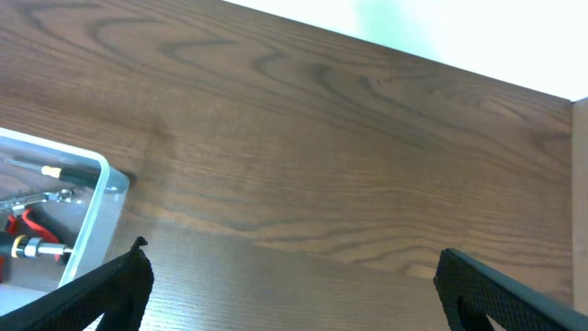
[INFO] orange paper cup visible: 0.
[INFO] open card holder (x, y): Not in this picture.
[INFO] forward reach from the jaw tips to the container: 0.189 m.
